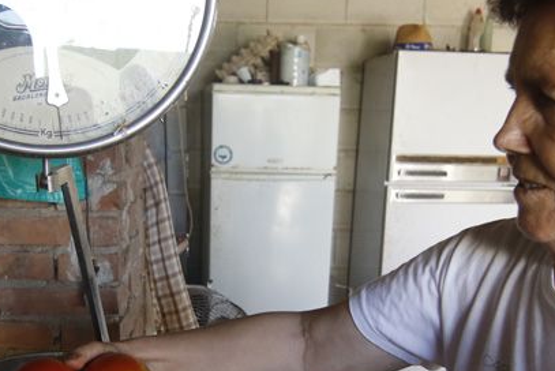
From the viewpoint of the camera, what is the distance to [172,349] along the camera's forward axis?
102 centimetres

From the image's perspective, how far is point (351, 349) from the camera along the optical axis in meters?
1.05

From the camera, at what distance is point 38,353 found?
0.85 meters

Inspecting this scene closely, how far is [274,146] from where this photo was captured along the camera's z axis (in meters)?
3.22

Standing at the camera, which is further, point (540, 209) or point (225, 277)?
point (225, 277)

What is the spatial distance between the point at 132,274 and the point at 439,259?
2.37 ft

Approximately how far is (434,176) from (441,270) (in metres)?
2.33

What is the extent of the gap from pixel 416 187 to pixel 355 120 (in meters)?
0.63

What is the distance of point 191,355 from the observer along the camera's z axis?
103cm

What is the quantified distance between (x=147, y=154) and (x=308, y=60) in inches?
65.6

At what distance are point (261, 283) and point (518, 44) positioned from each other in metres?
2.57

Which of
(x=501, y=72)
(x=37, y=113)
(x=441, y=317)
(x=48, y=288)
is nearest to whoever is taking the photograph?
(x=37, y=113)

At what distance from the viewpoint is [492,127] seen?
327 cm

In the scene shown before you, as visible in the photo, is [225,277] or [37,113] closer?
[37,113]

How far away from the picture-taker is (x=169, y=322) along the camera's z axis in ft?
6.47

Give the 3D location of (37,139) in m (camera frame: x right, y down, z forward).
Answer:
(-0.25, -0.05, 0.70)

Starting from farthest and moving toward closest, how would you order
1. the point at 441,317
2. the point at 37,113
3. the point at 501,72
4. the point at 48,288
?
the point at 501,72, the point at 48,288, the point at 441,317, the point at 37,113

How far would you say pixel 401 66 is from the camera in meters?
3.20

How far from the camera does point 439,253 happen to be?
1020 mm

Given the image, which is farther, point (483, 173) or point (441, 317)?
point (483, 173)

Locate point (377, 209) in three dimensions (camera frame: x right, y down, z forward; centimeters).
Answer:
(48, 13, 340)

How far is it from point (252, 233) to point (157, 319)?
132 centimetres

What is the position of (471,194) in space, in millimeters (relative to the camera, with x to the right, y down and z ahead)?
(904, 55, 3305)
